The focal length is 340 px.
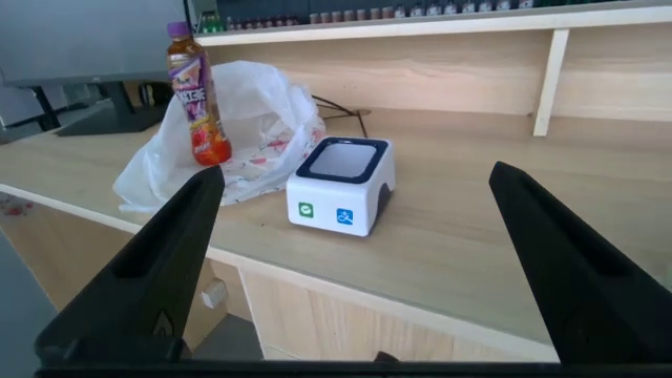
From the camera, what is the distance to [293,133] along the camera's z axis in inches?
25.75

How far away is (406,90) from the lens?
28.52 inches

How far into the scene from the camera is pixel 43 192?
1.846 feet

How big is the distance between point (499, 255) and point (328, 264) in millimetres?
166

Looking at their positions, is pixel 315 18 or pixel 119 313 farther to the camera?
pixel 315 18

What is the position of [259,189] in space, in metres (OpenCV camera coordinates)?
(-0.098, -0.002, 0.466)

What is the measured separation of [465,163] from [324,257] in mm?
267

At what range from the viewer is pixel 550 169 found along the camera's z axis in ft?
1.498

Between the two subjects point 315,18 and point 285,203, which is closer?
point 285,203

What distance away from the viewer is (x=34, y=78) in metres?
0.856

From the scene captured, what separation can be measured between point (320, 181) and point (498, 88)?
0.454 metres

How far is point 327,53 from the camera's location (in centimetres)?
76.3

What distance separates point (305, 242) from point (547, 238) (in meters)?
0.309

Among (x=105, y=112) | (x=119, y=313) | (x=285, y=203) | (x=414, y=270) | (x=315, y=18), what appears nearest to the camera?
(x=119, y=313)

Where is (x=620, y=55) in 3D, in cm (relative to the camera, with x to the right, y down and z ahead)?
(43.8, -20.8, 52.6)

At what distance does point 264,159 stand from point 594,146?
1.646 ft

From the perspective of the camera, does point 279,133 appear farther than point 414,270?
Yes

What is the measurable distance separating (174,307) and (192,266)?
0.041ft

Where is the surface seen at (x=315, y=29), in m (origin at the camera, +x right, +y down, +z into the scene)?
(-0.032, -0.302, 0.647)

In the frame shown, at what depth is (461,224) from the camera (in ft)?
1.243

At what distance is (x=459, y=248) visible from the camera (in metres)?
0.348

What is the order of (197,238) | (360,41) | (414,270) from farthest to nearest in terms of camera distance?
(360,41) > (414,270) > (197,238)

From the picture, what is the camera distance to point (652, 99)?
537 mm
